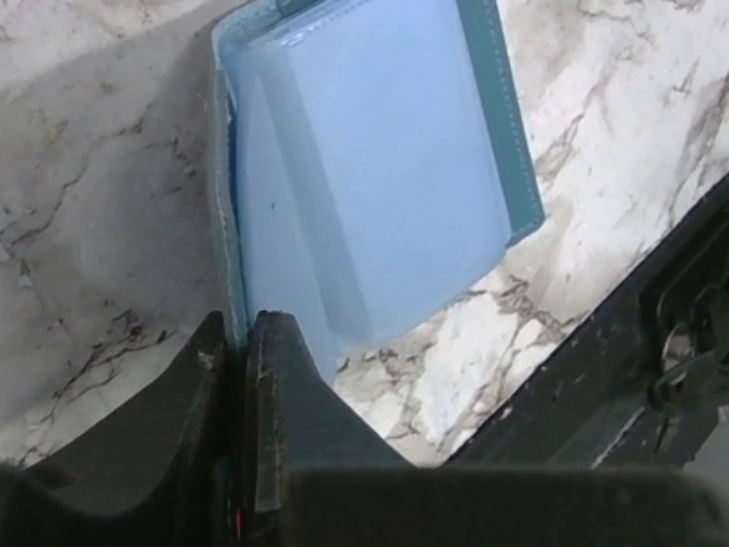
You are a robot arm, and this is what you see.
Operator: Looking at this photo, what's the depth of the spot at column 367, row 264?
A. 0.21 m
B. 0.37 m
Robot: A.
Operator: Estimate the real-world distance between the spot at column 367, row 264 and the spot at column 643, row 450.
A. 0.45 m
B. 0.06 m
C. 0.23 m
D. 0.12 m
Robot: C.
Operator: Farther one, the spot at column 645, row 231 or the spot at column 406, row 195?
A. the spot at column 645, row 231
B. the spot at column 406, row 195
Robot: A.
